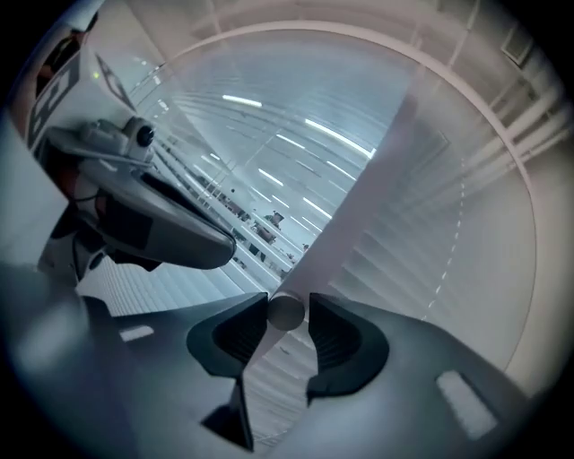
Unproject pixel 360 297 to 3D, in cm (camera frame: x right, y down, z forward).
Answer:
(8.6, 8.5, 13.9)

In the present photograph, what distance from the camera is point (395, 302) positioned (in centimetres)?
13.4

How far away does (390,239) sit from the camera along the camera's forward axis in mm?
149

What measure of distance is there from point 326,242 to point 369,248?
0.242 ft

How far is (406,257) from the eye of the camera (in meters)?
0.14

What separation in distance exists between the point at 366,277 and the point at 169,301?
0.936 ft

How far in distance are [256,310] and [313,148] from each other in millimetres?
221

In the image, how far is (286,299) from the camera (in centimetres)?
10.4

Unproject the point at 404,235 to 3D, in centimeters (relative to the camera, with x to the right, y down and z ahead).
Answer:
(15.6, 1.3, 14.9)

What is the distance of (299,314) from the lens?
0.09 metres

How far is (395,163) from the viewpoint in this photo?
0.12 meters

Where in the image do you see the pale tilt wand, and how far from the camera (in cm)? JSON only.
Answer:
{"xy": [334, 239], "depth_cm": 11.7}

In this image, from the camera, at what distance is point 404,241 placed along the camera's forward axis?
147 mm

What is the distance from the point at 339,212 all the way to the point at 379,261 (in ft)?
0.30

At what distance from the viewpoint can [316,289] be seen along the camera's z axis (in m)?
0.12
